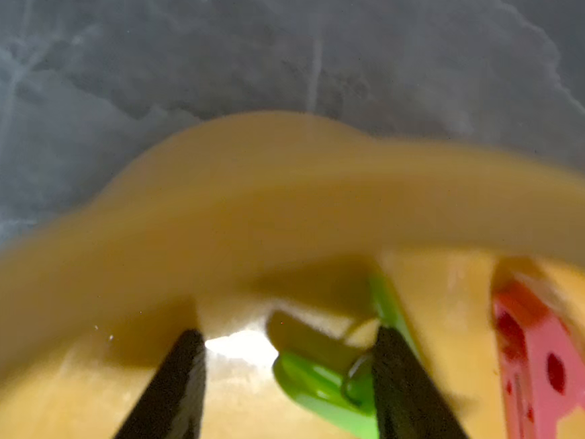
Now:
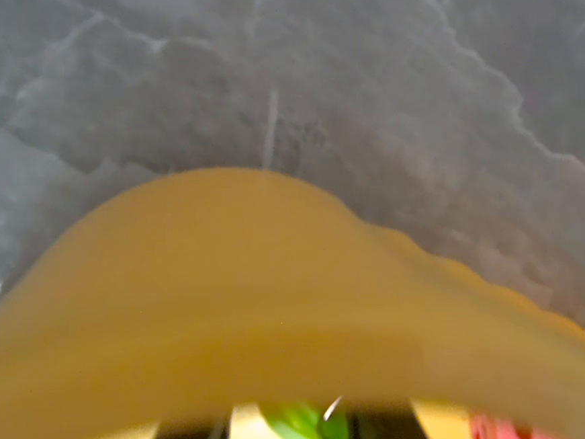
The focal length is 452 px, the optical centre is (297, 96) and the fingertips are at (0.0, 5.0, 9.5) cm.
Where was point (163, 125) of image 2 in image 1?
[211, 73]
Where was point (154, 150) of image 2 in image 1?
[201, 98]
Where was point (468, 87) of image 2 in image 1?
[507, 42]
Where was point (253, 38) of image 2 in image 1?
out of view
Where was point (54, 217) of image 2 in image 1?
[106, 161]
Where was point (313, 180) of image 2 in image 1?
[355, 125]
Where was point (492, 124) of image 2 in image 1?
[530, 80]
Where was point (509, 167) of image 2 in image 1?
[545, 124]
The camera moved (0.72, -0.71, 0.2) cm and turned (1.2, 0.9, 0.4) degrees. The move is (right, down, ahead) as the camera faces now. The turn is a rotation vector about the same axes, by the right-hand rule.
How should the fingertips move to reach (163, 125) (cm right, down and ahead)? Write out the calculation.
Same point in image 1: (211, 73)
Lens distortion: small, but non-square pixels can throw off triangulation
Depth by eye ≈ 8.4 cm
Right of the camera = (x − centre x) × depth / focal length = (163 − 297) × 8.4 / 452 = -2.5 cm
Down from the camera = (y − centre y) × depth / focal length = (125 − 96) × 8.4 / 452 = 0.5 cm
From the fingertips = (right, down, depth) − fingertips = (-2.5, 0.5, 8.4) − (0.0, 5.0, 9.5) = (-2.5, -4.5, -1.1) cm
Between the fingers? no
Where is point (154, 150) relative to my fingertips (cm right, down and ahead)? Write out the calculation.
Same point in image 1: (201, 98)
Lens distortion: small, but non-square pixels can throw off triangulation
Depth by eye ≈ 8.5 cm
Right of the camera = (x − centre x) × depth / focal length = (154 − 297) × 8.5 / 452 = -2.7 cm
Down from the camera = (y − centre y) × depth / focal length = (150 − 96) × 8.5 / 452 = 1.0 cm
From the fingertips = (right, down, depth) − fingertips = (-2.7, 1.0, 8.5) − (0.0, 5.0, 9.5) = (-2.7, -4.0, -1.0) cm
Between the fingers? no
